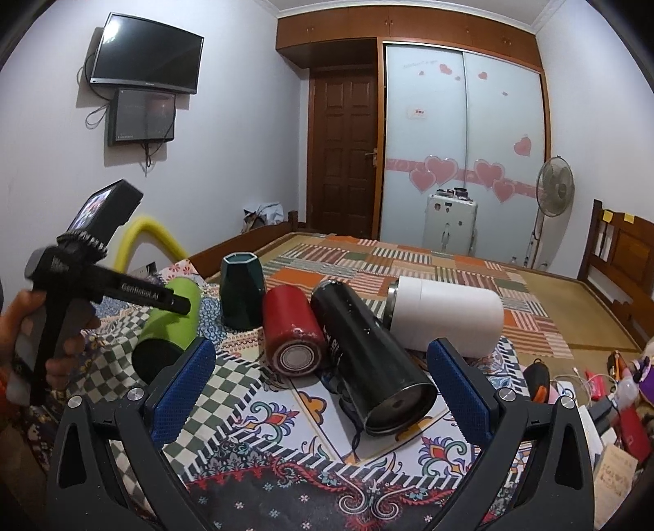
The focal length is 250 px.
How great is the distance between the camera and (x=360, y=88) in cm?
218.1

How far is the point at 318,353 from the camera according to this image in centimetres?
22.5

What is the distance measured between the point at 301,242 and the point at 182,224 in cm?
76.3

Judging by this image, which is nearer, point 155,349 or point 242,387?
point 155,349

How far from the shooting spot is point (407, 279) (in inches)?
10.42

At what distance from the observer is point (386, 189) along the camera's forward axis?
199.0 cm

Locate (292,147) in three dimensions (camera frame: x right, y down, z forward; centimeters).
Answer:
(-29.3, -134.6, 252.5)

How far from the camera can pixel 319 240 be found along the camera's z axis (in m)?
1.323

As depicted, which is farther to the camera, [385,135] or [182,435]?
[385,135]

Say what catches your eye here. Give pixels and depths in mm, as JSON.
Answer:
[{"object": "dark green hexagonal cup", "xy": [241, 290], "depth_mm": 299}, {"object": "red cup", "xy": [292, 331], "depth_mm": 217}, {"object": "white cup", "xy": [445, 318], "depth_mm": 228}, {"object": "black cup", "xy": [368, 359], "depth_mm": 182}, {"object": "patterned cloth", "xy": [265, 412], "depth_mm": 191}]

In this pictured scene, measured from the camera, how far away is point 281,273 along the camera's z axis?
0.934 meters

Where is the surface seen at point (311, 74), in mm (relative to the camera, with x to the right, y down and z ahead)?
(-93, -2284, 2282)

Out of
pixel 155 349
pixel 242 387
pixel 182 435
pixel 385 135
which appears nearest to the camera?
pixel 182 435

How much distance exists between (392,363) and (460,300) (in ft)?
0.383

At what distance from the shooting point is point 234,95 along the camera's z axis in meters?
1.492

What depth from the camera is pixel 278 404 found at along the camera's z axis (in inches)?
7.92

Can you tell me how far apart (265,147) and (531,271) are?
7.381 feet

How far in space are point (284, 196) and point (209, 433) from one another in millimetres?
2585
